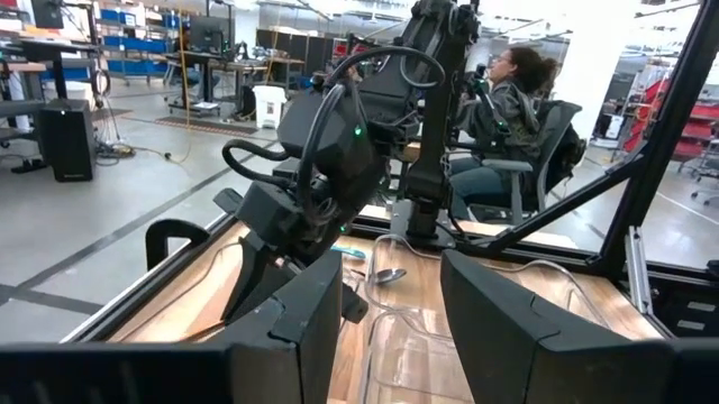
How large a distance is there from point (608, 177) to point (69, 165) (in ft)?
11.718

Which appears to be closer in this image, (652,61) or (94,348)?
(94,348)

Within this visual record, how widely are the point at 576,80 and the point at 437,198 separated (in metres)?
4.968

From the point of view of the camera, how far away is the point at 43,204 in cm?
247.1

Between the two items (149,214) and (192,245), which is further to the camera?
(149,214)

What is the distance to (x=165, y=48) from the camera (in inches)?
193.96

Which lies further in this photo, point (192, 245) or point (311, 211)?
point (192, 245)

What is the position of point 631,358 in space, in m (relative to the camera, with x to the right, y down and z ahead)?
(0.031, 0.018, 0.041)

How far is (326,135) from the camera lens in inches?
11.06

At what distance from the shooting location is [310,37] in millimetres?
4856

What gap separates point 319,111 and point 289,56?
5.205 meters

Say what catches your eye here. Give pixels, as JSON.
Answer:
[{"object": "seated person", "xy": [511, 120]}]

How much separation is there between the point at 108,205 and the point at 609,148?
18.957ft

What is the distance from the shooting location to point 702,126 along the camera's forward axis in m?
4.899

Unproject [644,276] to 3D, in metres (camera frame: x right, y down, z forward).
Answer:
(0.485, 0.123, 0.618)

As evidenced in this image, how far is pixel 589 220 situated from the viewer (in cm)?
329.5

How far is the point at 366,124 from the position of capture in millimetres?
326

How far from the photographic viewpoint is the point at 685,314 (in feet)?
2.232
